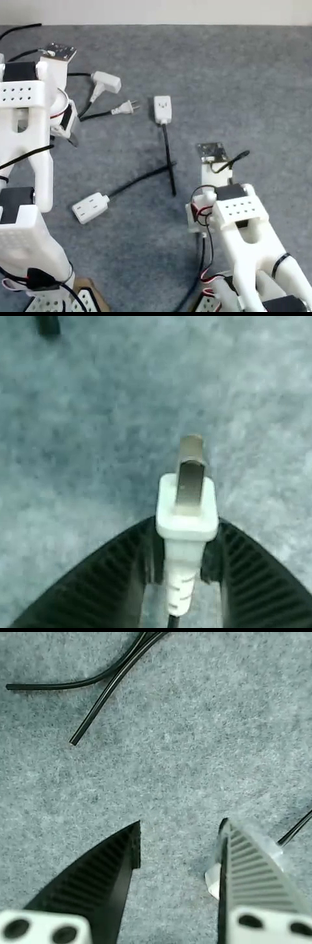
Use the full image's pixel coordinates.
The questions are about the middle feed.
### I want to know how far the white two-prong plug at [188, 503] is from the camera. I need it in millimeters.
approx. 100 mm

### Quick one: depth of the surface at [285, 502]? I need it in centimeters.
approx. 12.1 cm

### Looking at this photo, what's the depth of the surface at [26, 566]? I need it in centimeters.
approx. 14.0 cm

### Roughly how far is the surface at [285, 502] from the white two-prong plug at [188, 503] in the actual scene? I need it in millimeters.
approx. 38 mm

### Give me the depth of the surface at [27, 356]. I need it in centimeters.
approx. 11.4 cm

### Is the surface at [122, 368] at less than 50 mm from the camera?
no

